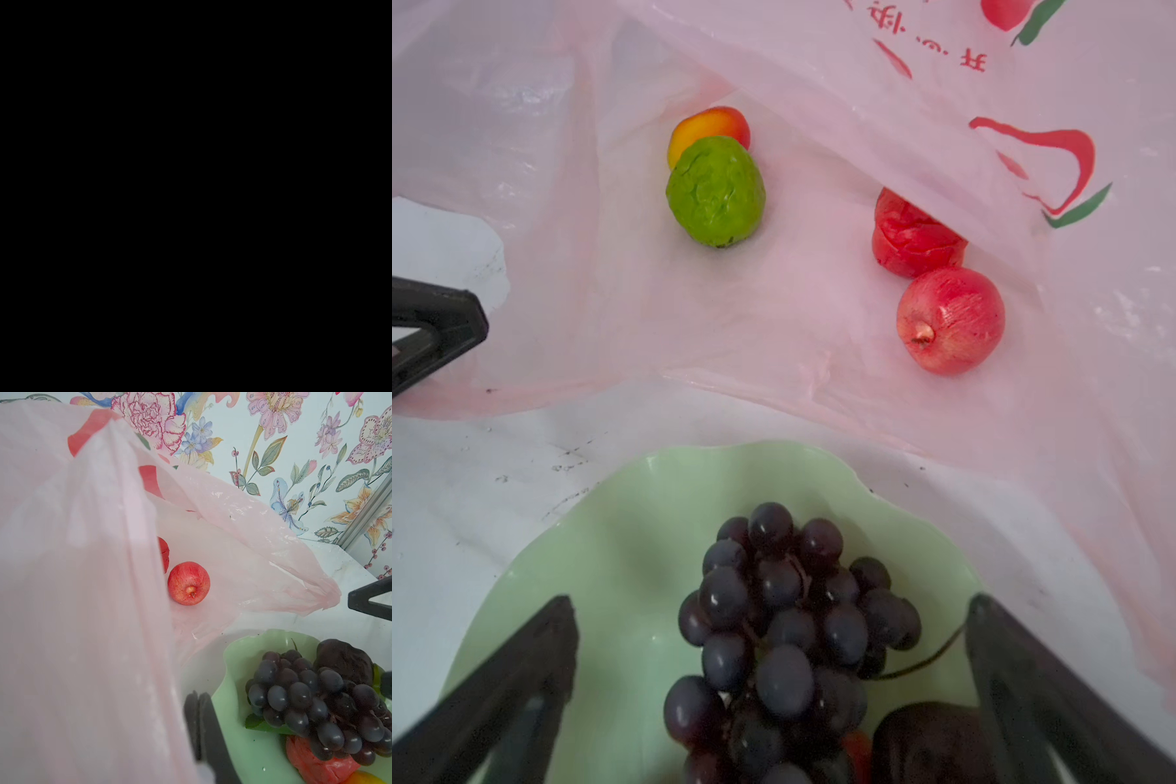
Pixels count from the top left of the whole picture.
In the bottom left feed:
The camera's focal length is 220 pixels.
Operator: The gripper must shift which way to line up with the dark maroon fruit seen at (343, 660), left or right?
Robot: Right for the dark maroon fruit seen at (343, 660).
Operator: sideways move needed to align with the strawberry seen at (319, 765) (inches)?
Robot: 4.0 inches right, roughly.
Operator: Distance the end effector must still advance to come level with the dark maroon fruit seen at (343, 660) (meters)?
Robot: About 0.100 meters, forward only.
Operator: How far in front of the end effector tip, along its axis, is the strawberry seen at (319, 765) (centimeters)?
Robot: Something like 3.6 centimeters.
